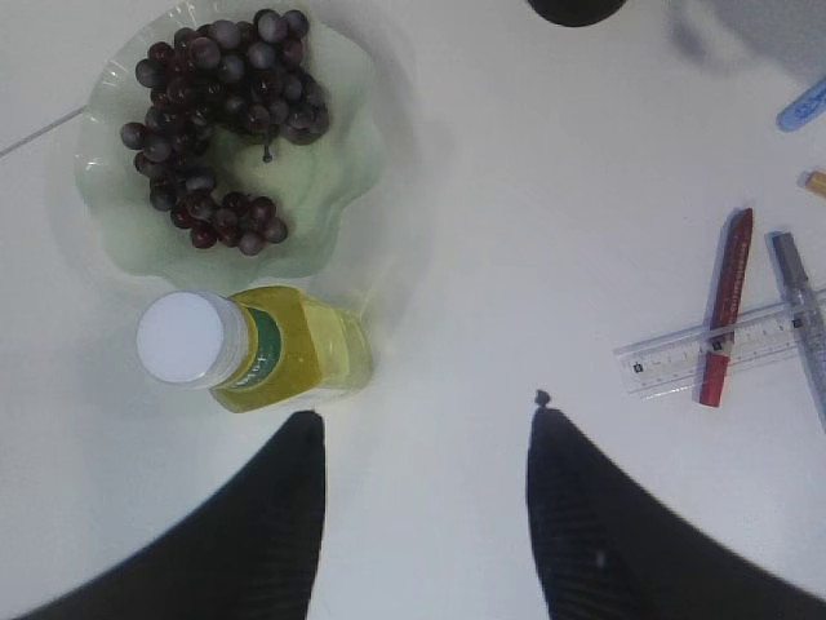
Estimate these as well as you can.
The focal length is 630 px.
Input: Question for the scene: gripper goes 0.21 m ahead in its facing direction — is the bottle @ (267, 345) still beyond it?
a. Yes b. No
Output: b.
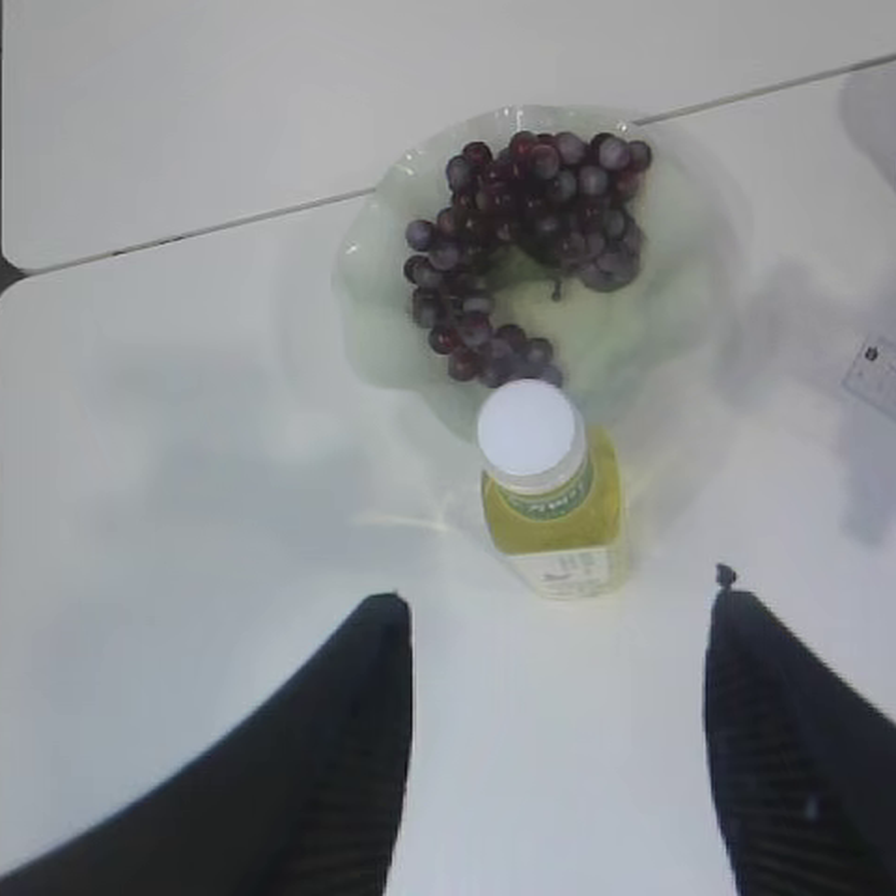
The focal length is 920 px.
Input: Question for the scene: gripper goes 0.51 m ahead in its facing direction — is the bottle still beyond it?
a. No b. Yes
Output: a.
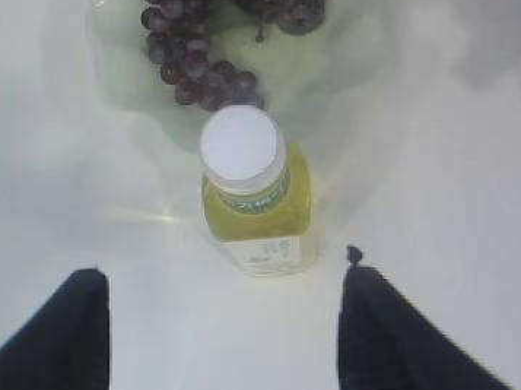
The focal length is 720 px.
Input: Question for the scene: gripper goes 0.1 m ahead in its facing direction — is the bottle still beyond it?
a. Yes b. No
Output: a.
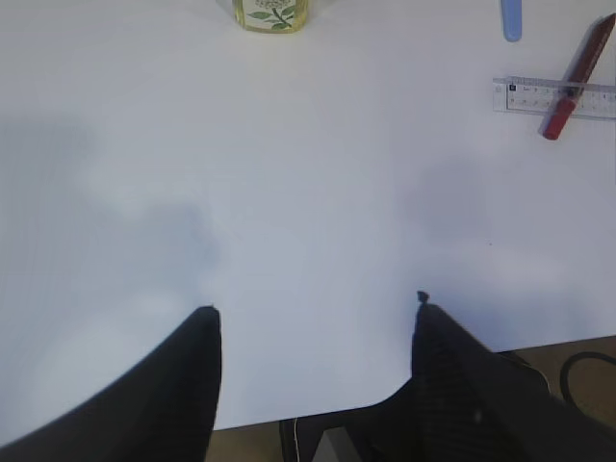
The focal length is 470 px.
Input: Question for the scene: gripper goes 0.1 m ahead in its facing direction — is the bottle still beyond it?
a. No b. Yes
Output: b.
